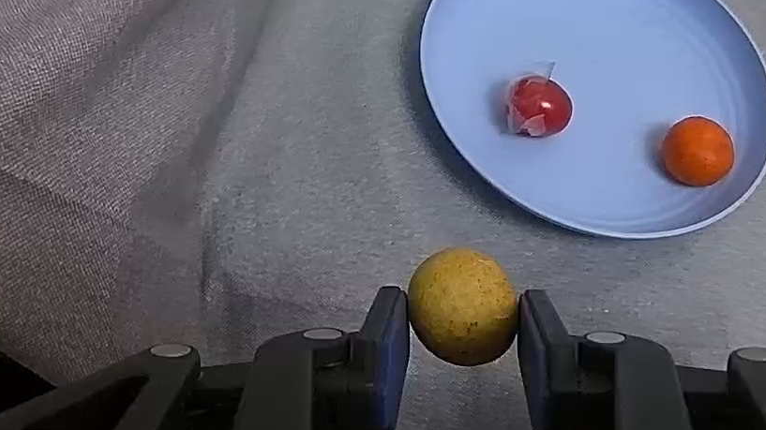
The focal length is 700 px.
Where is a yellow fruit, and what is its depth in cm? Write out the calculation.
Location: (463, 305)
Endpoints: (463, 248), (463, 366)
Size in the image = 366 - 248 = 118 px
Real size ≈ 2.5 cm
Depth = focal length · real size / size in the image = 700 · 2.5 / 118 = 14.8 cm
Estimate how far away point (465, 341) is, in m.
0.14
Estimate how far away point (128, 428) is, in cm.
7.0
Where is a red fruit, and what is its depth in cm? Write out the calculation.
Location: (538, 104)
Endpoints: (505, 106), (572, 106)
Size in the image = 572 - 505 = 67 px
Real size ≈ 3.4 cm
Depth = focal length · real size / size in the image = 700 · 3.4 / 67 = 35.5 cm
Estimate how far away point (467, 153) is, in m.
0.32
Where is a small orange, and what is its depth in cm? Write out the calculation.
Location: (698, 151)
Endpoints: (697, 116), (697, 186)
Size in the image = 186 - 116 = 70 px
Real size ≈ 3.6 cm
Depth = focal length · real size / size in the image = 700 · 3.6 / 70 = 36.0 cm
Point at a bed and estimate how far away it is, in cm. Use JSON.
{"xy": [18, 93], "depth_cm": 16.9}
